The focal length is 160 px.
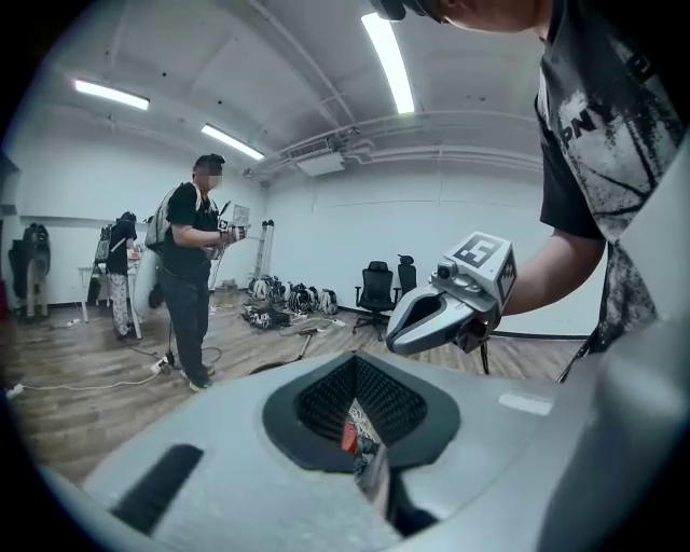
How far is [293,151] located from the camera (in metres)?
2.460

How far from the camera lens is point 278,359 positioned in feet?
4.508

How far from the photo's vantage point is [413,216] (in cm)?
257.2

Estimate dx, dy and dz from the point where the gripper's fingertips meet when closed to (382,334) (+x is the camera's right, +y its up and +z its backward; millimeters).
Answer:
(414, -796, -2026)

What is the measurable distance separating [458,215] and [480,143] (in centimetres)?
134.7

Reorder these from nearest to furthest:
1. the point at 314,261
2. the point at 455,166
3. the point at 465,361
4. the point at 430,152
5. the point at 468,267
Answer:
the point at 468,267
the point at 465,361
the point at 430,152
the point at 455,166
the point at 314,261

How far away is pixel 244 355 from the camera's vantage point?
4.329 ft

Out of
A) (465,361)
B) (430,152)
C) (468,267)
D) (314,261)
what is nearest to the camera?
(468,267)

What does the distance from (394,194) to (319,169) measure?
157.7 cm

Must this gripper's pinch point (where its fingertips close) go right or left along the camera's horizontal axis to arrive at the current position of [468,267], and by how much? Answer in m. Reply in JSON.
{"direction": "right", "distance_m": 0.140}

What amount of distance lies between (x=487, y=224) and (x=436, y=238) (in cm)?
89.4

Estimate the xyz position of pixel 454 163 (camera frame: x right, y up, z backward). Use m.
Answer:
(1.794, 1.926, -2.229)

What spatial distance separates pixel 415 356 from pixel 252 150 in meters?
3.848

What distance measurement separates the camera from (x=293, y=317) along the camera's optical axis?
8.192 ft

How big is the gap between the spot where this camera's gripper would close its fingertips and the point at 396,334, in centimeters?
9.3

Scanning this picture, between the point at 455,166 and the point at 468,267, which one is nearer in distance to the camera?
the point at 468,267

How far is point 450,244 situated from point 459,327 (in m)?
2.666

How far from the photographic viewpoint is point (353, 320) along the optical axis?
2634 millimetres

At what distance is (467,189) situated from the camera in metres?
2.178

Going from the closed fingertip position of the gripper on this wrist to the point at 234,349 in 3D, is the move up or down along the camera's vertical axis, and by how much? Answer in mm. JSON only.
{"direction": "down", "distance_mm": 738}

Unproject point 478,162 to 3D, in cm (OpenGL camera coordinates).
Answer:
(191.8, 168.9, -179.3)

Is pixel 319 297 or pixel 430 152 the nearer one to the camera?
pixel 430 152

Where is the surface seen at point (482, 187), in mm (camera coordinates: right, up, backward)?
(2169, 1435, -2067)

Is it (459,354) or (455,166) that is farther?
(455,166)

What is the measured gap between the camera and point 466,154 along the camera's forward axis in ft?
5.756

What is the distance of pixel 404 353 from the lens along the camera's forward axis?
0.560 ft

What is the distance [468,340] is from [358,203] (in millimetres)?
3136
